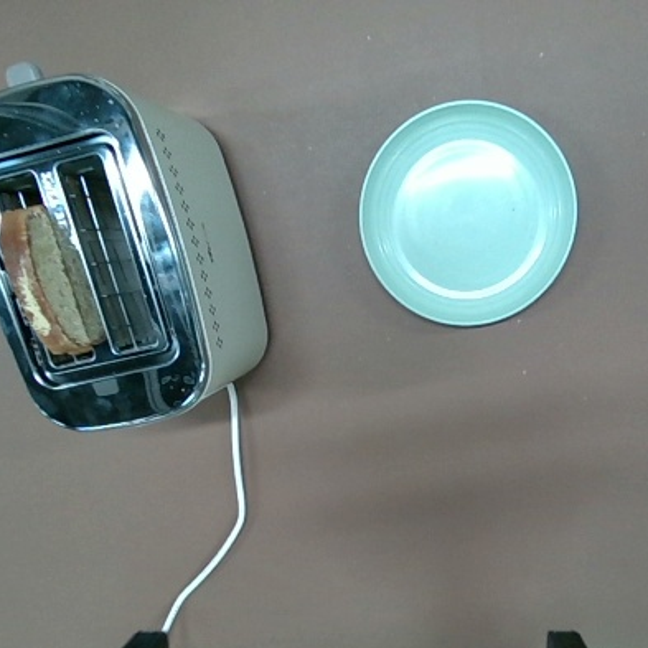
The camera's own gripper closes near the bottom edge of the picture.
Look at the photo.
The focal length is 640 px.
The toaster lies at roughly 470 mm from the camera.
The alignment correction needed for the toaster in the gripper frame is 212 mm to the left and 149 mm up.
